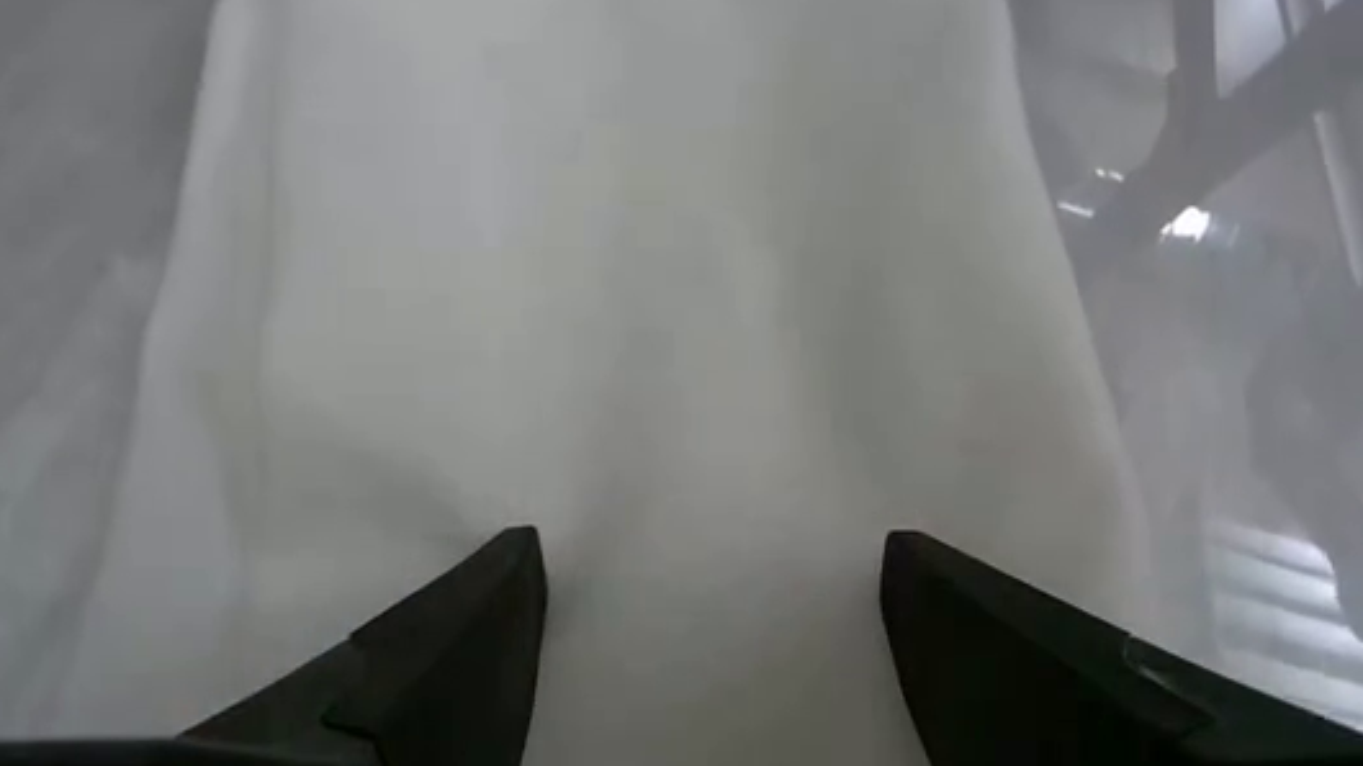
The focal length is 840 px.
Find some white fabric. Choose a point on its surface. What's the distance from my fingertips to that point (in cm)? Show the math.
Where the fingertips would meet: pixel (709, 574), depth ≈ 11.0 cm
White fabric: pixel (621, 289), depth ≈ 13.5 cm
Ahead = object depth - fingertip depth = 13.5 - 11.0 = 2.5 cm
Right of the fingertips ≈ -1.2 cm
Down from the fingertips ≈ -4.2 cm
Straight-line distance = sqrt(ahead^2 + right^2 + down^2) = sqrt(2.5^2 + (-1.2)^2 + (-4.2)^2) = 5.0 cm
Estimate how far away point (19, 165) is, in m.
0.121
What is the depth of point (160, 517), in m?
0.110
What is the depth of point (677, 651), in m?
0.117
